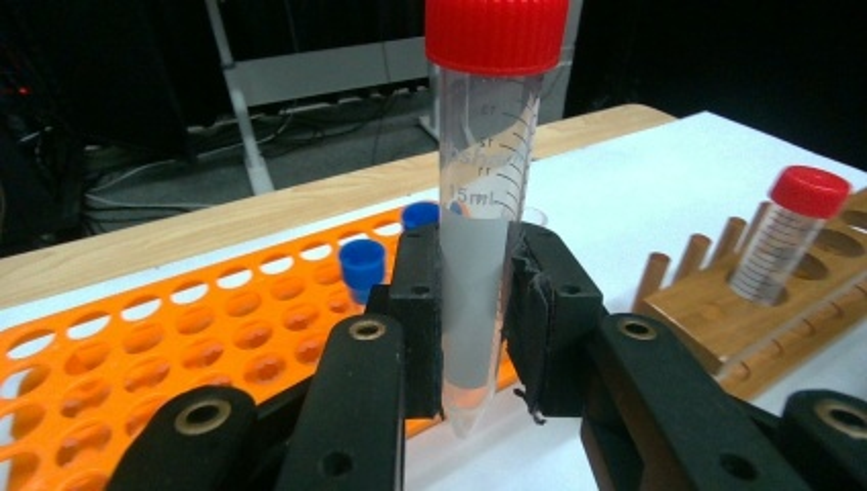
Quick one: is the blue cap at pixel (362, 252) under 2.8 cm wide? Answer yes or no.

yes

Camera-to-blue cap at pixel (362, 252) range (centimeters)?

About 15.4 cm.

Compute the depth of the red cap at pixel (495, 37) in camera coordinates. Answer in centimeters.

About 5.3 cm from the camera.

